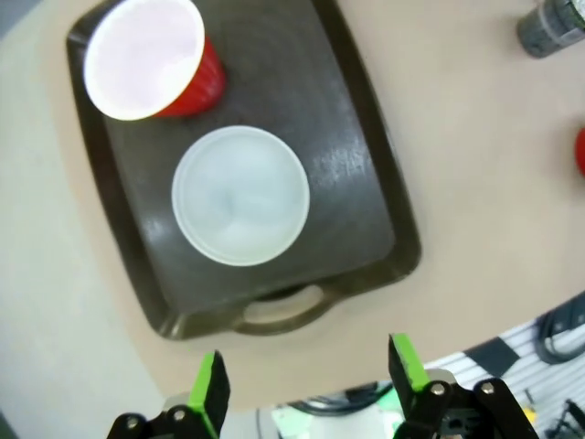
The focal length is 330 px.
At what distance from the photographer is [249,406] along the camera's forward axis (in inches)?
14.18

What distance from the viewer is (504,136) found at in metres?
0.282

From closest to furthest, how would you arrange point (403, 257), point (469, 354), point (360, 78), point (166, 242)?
point (360, 78)
point (403, 257)
point (166, 242)
point (469, 354)

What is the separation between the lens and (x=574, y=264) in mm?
295

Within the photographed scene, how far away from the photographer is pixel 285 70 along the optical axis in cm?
28.9

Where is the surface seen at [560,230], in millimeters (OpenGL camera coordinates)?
(307, -7, -291)

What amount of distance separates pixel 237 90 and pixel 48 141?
1047 mm

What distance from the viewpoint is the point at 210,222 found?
30.1 cm

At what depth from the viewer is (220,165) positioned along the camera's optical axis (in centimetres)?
29.9

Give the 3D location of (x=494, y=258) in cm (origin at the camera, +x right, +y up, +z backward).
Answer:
(21.3, -3.6, -30.5)

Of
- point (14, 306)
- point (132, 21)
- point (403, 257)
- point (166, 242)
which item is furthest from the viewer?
point (14, 306)

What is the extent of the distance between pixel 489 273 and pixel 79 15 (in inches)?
22.68

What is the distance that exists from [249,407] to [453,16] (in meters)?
0.497

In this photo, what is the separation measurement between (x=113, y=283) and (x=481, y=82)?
1.505 ft

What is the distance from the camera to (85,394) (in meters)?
1.117

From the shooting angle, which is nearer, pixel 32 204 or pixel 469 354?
pixel 469 354

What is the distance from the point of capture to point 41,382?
3.786 ft

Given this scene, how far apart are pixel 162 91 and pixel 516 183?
0.374m

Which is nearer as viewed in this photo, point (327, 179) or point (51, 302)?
point (327, 179)

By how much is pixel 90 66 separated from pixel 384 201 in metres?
0.278

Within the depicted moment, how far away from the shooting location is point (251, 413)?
0.511m

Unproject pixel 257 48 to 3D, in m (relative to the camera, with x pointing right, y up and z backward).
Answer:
(-0.033, 0.169, -0.287)

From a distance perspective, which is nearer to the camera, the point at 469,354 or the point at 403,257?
the point at 403,257
